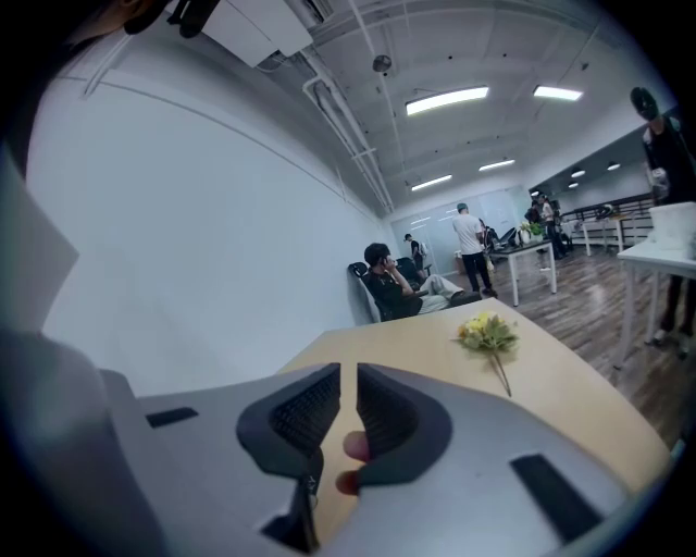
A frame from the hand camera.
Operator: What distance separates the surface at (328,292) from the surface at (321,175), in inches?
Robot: About 55 inches.
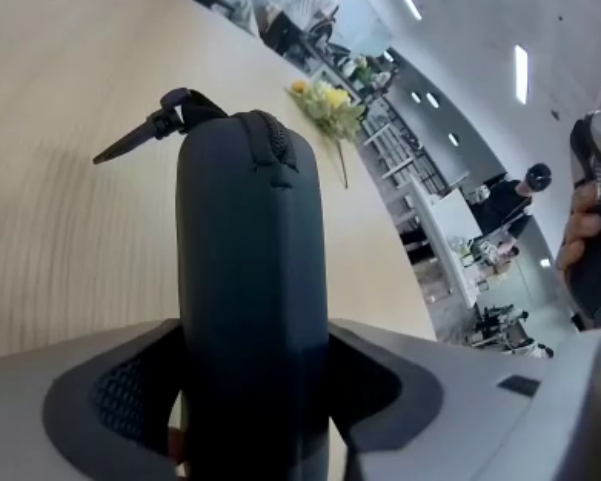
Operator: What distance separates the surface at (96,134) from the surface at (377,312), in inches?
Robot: About 15 inches.
